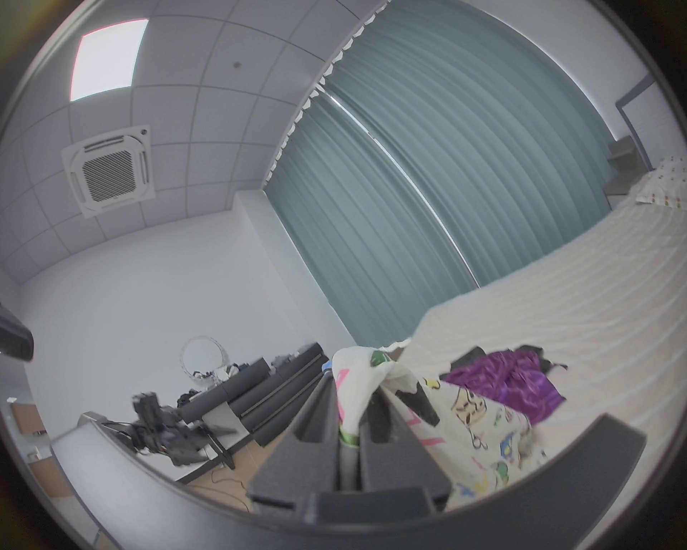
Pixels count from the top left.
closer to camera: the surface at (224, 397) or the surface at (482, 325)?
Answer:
the surface at (482, 325)
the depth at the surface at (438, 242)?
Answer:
4.5ft
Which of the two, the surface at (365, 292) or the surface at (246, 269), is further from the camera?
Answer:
the surface at (246, 269)
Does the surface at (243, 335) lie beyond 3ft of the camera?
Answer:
yes
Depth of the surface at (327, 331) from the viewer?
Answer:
7.5ft
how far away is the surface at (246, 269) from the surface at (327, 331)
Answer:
4.5ft
